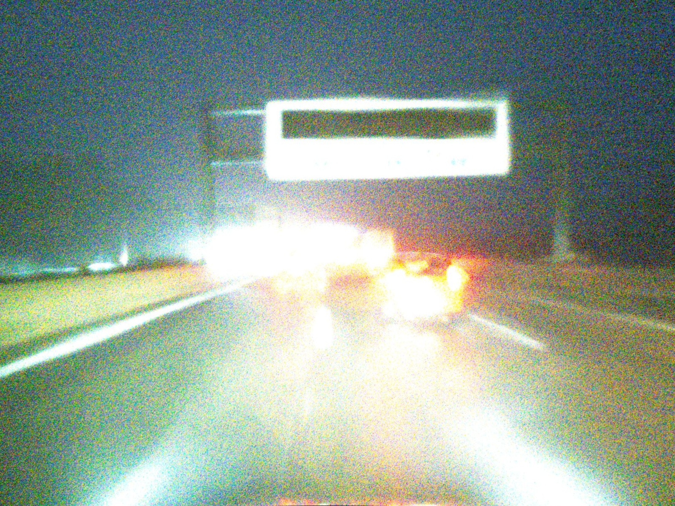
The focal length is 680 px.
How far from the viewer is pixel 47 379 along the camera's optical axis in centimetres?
786

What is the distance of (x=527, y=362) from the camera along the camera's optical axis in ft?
32.1

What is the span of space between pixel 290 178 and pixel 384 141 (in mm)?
5367

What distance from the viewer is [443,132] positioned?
36.5 meters

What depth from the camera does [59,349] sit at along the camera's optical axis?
33.4 feet

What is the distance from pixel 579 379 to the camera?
8.26m

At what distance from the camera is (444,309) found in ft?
42.1

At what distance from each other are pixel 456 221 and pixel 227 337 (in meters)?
26.3

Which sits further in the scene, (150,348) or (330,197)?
(330,197)

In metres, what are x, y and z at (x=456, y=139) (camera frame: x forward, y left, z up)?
(36.52, -6.34, 5.80)

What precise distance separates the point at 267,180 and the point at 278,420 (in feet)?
101

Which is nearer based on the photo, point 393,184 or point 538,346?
point 538,346

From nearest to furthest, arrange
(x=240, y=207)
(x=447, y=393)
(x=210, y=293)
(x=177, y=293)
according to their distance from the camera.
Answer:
(x=447, y=393) → (x=177, y=293) → (x=210, y=293) → (x=240, y=207)

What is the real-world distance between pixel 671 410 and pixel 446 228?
30336 millimetres

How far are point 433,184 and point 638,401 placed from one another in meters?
29.9

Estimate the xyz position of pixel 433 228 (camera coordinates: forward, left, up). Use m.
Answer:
(36.86, -5.17, 1.25)

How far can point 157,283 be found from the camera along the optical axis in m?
20.3

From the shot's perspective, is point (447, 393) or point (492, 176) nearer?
point (447, 393)

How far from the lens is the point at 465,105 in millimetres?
36607

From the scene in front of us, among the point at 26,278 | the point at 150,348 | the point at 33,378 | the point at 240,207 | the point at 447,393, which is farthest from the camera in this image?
the point at 240,207

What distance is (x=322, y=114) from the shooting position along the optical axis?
36.4 metres

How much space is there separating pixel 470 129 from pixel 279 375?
3013 centimetres

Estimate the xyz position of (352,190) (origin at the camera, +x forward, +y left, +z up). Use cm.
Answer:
(3662, -81, 319)
